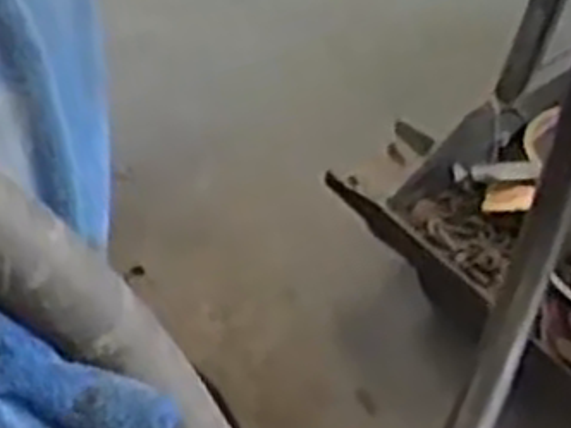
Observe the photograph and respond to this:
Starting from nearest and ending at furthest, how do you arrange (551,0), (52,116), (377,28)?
(52,116), (551,0), (377,28)

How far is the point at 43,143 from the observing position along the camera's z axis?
0.337m

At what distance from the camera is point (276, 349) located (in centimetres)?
108.6

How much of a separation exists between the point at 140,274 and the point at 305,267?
0.466ft

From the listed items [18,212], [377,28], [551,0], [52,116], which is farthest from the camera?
[377,28]

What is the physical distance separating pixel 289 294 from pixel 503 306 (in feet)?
1.481

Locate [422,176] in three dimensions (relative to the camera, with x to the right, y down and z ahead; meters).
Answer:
(0.108, -0.030, 1.016)

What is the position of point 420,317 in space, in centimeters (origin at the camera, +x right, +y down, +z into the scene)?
(11.5, 8.8, 109.2)

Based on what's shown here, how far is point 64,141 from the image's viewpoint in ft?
1.129

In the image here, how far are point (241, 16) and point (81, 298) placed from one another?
1.117m

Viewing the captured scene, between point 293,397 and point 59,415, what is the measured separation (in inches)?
30.64

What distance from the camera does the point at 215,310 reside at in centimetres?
109.7

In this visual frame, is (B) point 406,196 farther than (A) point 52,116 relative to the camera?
Yes

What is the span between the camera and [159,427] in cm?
29.9

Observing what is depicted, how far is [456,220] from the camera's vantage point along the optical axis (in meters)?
1.026

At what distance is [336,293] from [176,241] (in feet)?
0.512

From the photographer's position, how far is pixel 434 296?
1105mm

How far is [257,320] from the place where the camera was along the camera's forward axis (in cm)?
110.1

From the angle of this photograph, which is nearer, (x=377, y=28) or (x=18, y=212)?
(x=18, y=212)

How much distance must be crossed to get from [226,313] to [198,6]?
425 millimetres

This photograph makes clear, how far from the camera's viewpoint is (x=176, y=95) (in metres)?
1.327

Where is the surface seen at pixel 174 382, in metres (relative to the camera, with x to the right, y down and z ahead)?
(-0.026, 0.040, 0.315)

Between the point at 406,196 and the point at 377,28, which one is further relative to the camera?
the point at 377,28
